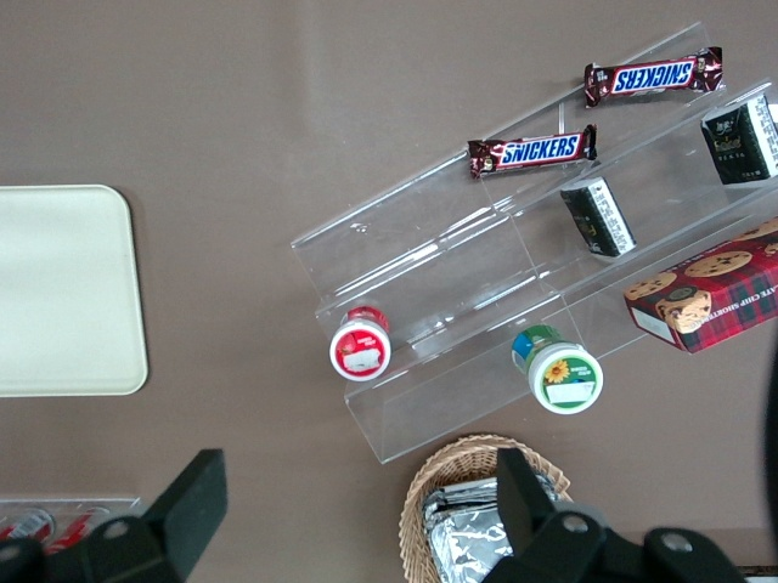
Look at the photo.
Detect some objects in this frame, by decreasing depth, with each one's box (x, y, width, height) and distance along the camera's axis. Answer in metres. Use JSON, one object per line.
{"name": "woven wicker basket", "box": [400, 435, 170, 148], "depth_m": 0.606}
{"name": "clear acrylic organizer", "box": [292, 86, 486, 377], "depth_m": 0.569}
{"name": "clear plastic bin", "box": [292, 23, 433, 323], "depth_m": 0.563}
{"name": "silver foil package", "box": [422, 472, 137, 111], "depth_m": 0.531}
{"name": "chocolate candy bar", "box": [468, 125, 129, 54], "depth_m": 0.509}
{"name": "chocolate candy bar", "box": [560, 177, 76, 80], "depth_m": 0.441}
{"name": "white round container", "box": [329, 306, 62, 75], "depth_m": 0.409}
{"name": "white round container", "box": [528, 341, 75, 73], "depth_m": 0.360}

